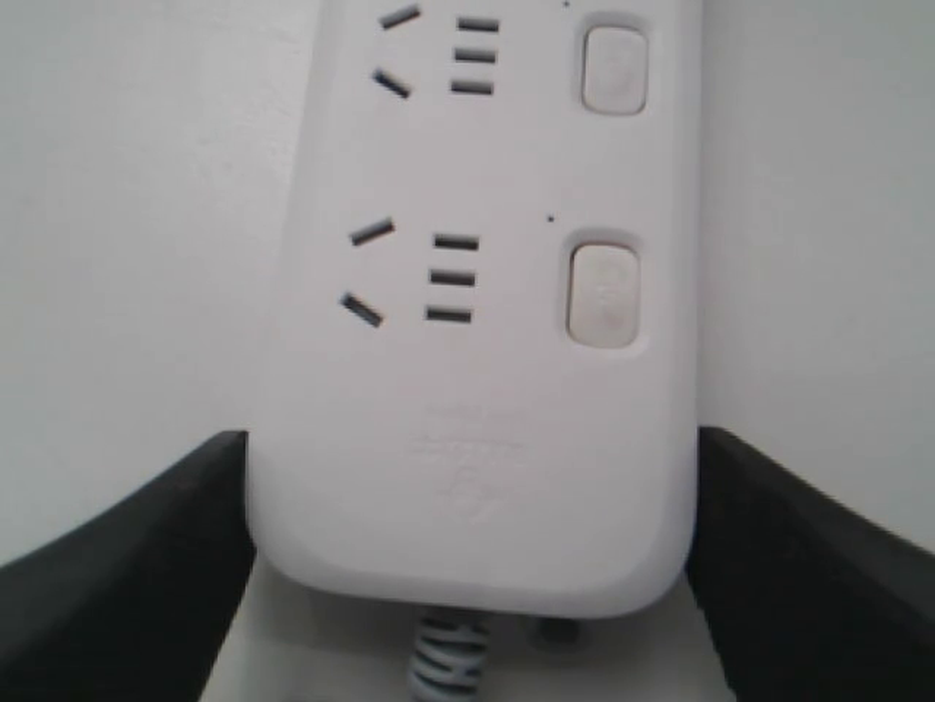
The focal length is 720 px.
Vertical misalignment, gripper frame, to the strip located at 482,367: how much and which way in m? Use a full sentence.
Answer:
In the gripper's frame, the strip located at 482,367 sits relative to its pointing line, up or down, at 0.025 m up.
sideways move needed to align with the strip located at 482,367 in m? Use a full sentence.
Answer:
To be in line with the strip located at 482,367, the fingertips should slide 0.001 m to the right.
